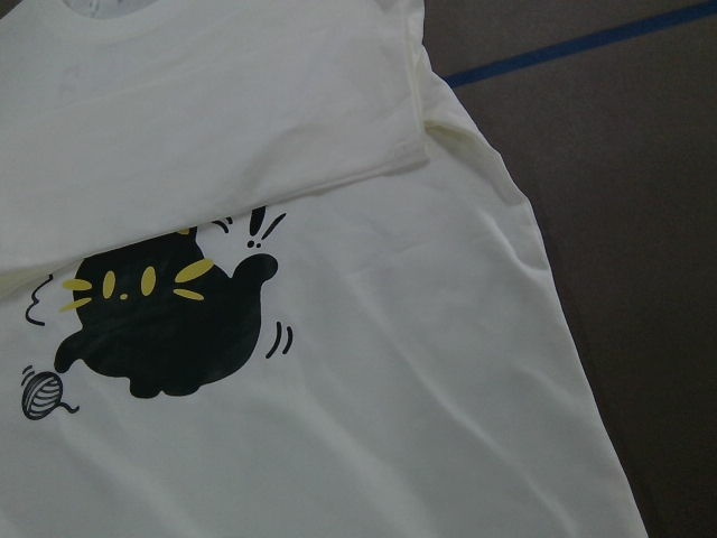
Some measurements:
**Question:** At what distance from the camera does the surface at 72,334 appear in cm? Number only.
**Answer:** 33.8

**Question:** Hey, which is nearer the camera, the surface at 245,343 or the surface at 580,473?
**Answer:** surface at 580,473

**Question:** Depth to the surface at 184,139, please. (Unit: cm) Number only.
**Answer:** 36.3

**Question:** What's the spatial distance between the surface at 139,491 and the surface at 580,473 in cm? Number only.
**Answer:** 23.4

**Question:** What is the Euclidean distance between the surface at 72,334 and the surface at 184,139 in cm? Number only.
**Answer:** 15.0

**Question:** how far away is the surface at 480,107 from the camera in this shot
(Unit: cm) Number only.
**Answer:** 31.3

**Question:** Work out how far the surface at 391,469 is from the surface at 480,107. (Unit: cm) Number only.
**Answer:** 21.3

